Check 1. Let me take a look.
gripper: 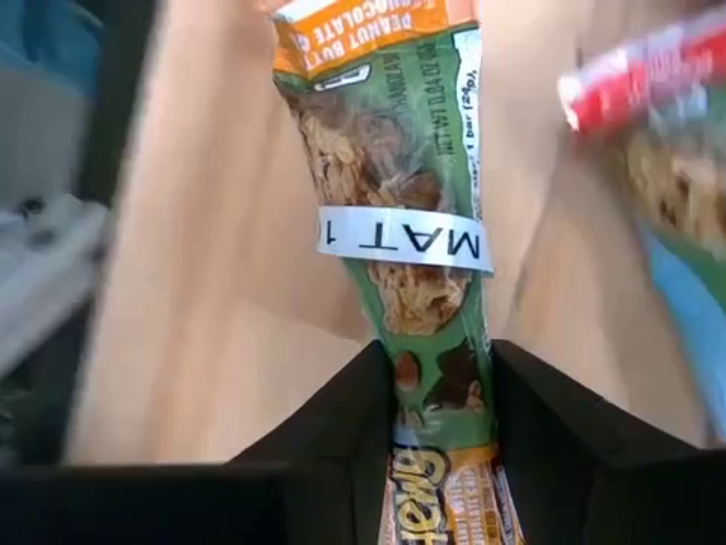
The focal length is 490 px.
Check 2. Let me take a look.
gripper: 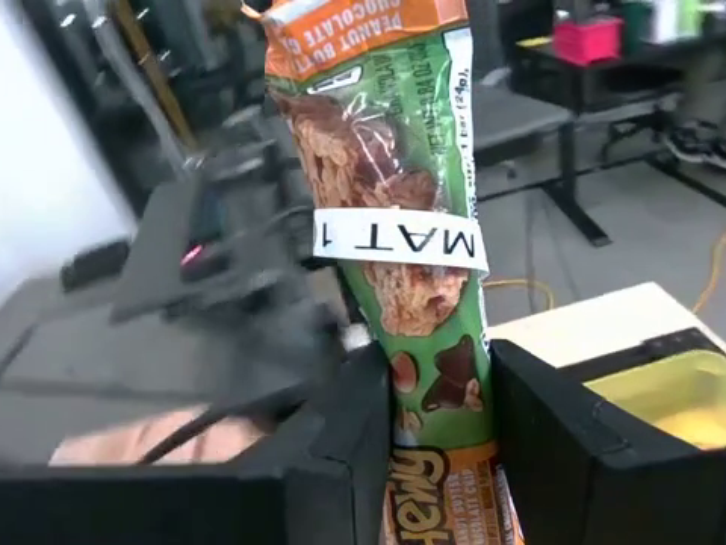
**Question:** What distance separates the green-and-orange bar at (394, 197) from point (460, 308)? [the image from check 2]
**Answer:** About 0.9 in, straight-line.

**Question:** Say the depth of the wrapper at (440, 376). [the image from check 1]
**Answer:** About 3.4 in from the camera.

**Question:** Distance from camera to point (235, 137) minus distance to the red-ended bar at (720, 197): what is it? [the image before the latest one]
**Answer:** Estimated 1.9 in.

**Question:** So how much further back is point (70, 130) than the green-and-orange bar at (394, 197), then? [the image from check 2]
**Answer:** Around 116.1 in deeper.

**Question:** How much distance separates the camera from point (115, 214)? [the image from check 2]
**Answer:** About 130.7 in.

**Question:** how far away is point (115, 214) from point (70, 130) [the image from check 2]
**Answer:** Looks like 22.2 in.

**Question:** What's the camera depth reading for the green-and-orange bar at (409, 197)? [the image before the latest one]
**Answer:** 3.3 in, roughly.

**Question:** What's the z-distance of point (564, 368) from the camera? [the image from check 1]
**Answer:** 4.4 in or so.

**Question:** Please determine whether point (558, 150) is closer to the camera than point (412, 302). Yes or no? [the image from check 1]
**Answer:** No

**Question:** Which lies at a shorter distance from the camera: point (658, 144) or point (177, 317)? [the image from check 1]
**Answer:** The closer one is point (658, 144).

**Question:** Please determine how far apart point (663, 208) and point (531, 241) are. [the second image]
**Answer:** Roughly 25.2 in.

